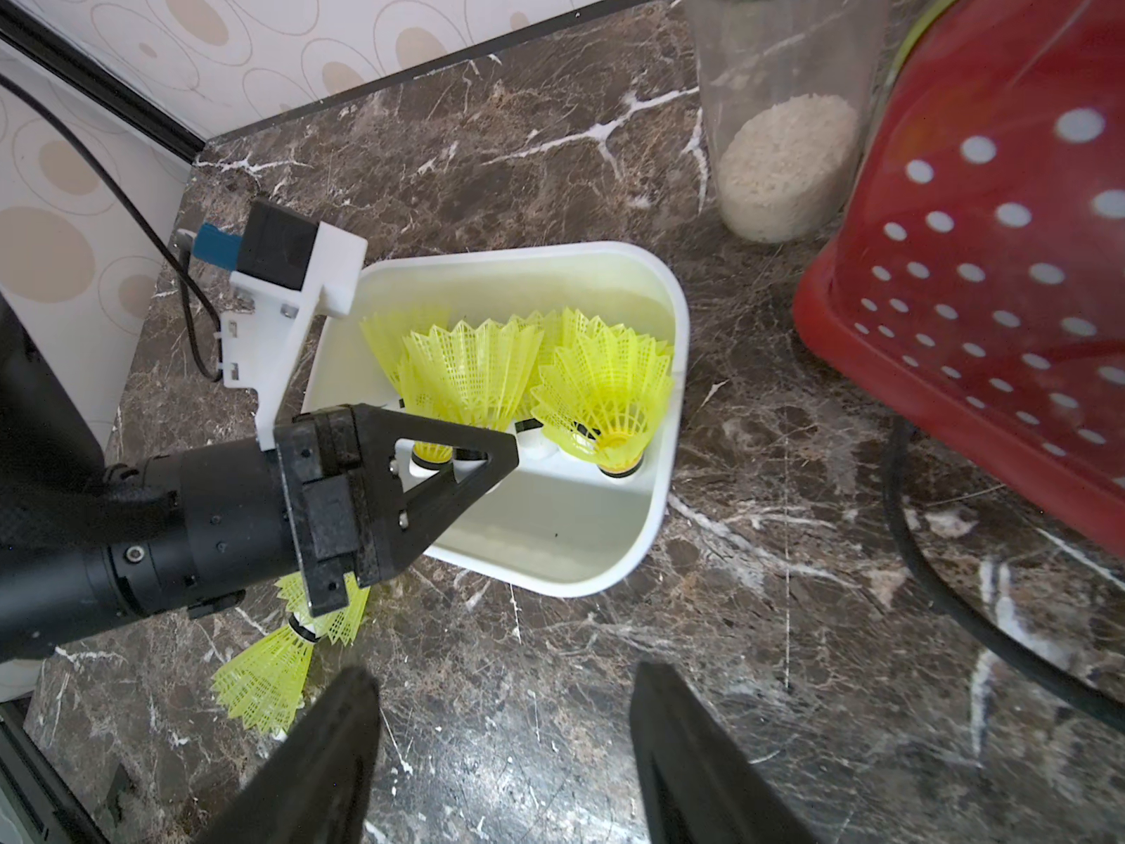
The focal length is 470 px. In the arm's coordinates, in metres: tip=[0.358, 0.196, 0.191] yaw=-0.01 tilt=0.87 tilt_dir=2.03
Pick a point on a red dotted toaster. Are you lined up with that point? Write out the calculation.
Red dotted toaster: pixel (1038, 292)
Spot straight below the gripper: (671, 618)
Offset right in the picture ≈ 0.114 m
Offset up in the picture ≈ 0.082 m
Picture right, in the arm's axes = (cos(yaw), sin(yaw)) = (cos(-0.01), sin(-0.01)) = (1.000, -0.010)
Picture up, in the arm's axes = (-sin(yaw), cos(yaw)) = (0.010, 1.000)
Move = offset right · picture right + offset up · picture up = 0.114 · (1.000, -0.010) + 0.082 · (0.010, 1.000) = (0.115, 0.081) m
Goal = tip + move = (0.358, 0.196) + (0.115, 0.081) = (0.473, 0.277) m
Distance to move = √(0.115² + 0.081²) = 0.141 m
Lined up (within 0.02 m)? 0.141 ≥ 0.02, so no
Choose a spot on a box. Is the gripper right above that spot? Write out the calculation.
Box: pixel (635, 555)
Spot straight below the gripper: (671, 618)
Offset right in the picture ≈ 0.000 m
Offset up in the picture ≈ 0.028 m
Picture right, in the arm's axes = (cos(yaw), sin(yaw)) = (cos(-0.01), sin(-0.01)) = (1.000, -0.010)
Picture up, in the arm's axes = (-sin(yaw), cos(yaw)) = (0.010, 1.000)
Move = offset right · picture right + offset up · picture up = 0.000 · (1.000, -0.010) + 0.028 · (0.010, 1.000) = (0.000, 0.028) m
Goal = tip + move = (0.358, 0.196) + (0.000, 0.028) = (0.358, 0.224) m
Distance to move = √(0.000² + 0.028²) = 0.028 m
Lined up (within 0.02 m)? 0.028 ≥ 0.02, so no
